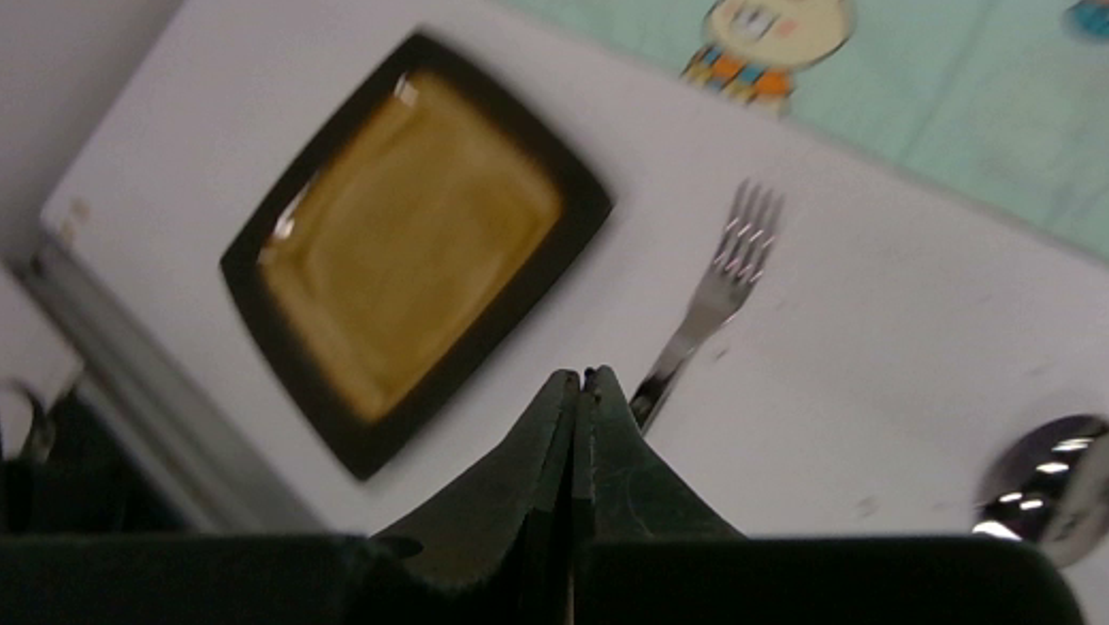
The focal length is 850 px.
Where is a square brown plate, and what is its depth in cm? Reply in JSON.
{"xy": [427, 216], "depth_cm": 46.9}
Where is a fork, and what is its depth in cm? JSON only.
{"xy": [730, 278], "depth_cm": 38.7}
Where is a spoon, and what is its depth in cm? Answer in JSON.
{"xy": [1052, 493], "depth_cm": 28.6}
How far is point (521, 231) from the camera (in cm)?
43.7
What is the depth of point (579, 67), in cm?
46.7
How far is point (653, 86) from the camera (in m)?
0.44
